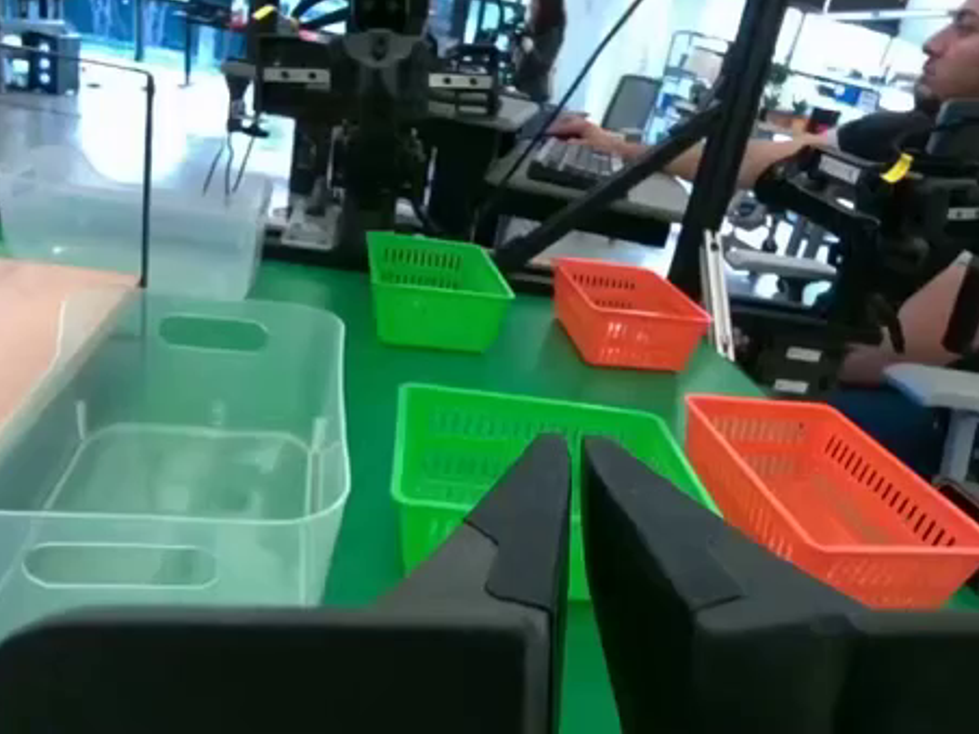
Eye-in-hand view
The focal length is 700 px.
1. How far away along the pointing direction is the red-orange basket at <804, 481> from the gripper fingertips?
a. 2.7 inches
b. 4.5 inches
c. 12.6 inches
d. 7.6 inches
c
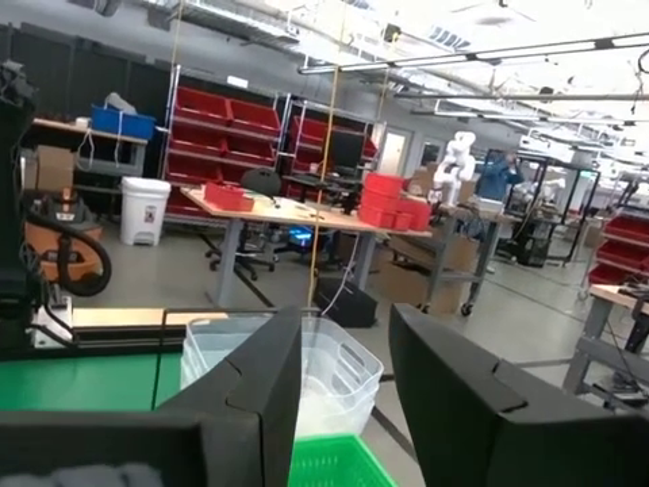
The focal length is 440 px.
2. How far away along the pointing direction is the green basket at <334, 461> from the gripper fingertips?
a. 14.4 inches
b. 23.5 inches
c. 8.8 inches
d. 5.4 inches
c
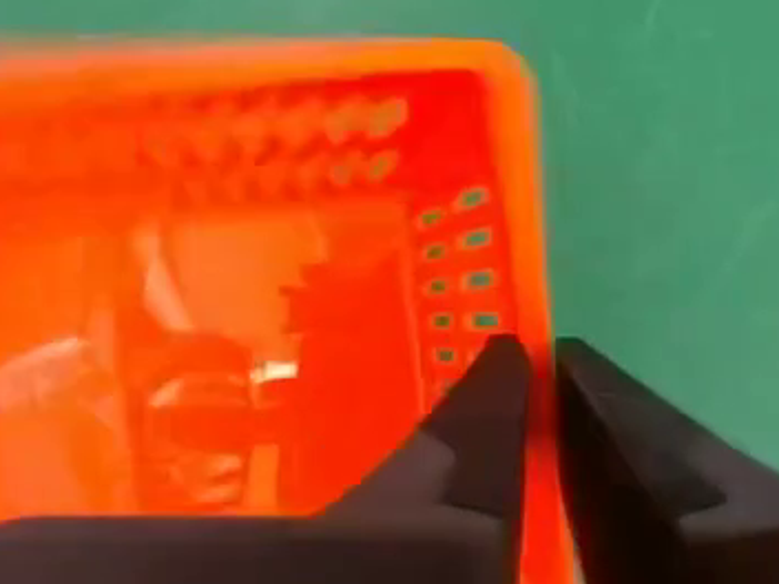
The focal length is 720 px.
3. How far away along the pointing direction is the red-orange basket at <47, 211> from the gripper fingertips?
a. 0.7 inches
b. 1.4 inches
b
